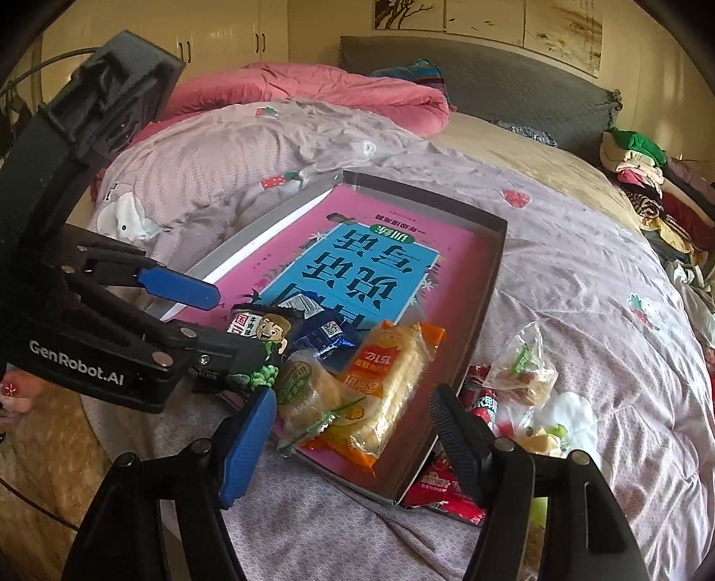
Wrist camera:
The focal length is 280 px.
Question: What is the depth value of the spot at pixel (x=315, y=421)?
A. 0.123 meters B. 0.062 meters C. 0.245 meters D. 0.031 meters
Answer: A

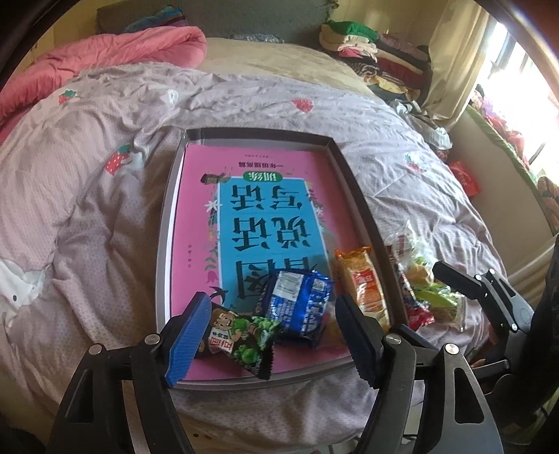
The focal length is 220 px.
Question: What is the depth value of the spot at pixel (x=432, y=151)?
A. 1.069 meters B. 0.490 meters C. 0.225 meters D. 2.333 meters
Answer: B

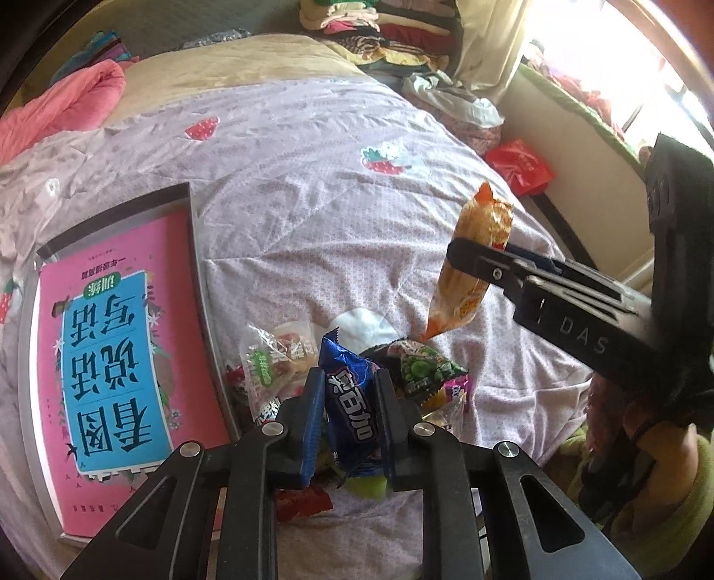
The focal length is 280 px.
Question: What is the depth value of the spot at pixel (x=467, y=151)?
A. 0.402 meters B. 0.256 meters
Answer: A

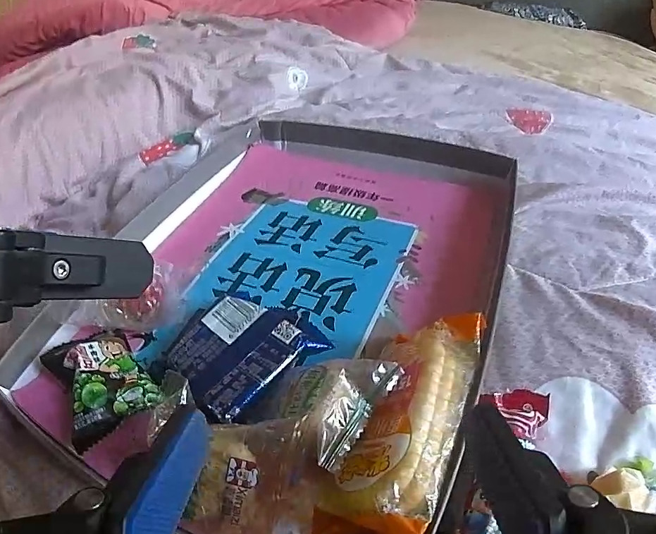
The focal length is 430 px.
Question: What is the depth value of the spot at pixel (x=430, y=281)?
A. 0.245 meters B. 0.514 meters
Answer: A

